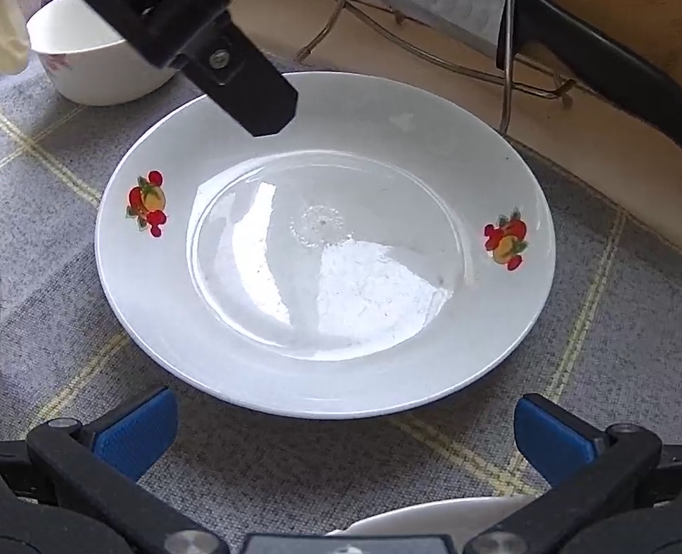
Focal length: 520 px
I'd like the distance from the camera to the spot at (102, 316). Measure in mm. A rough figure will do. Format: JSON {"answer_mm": 199}
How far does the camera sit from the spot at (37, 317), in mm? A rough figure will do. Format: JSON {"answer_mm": 196}
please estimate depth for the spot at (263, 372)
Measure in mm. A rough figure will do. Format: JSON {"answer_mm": 172}
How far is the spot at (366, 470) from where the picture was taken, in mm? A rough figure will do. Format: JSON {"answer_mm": 169}
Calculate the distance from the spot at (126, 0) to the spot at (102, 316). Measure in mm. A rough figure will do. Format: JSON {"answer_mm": 149}
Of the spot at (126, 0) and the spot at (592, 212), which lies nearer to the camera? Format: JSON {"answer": "spot at (126, 0)"}
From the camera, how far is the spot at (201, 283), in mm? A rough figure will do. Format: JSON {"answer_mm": 207}
